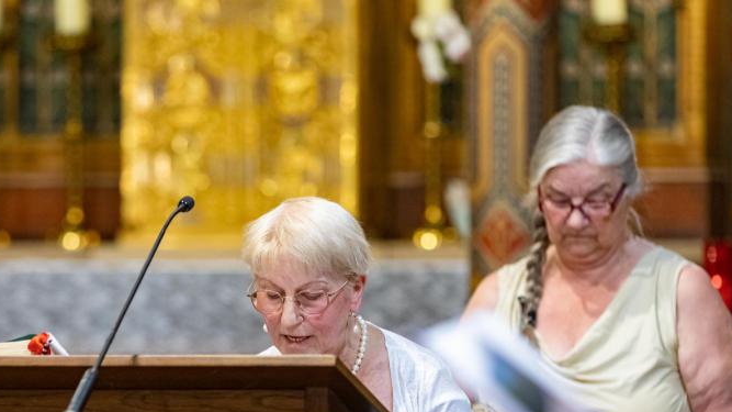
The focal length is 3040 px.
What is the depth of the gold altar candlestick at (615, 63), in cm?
1093.8
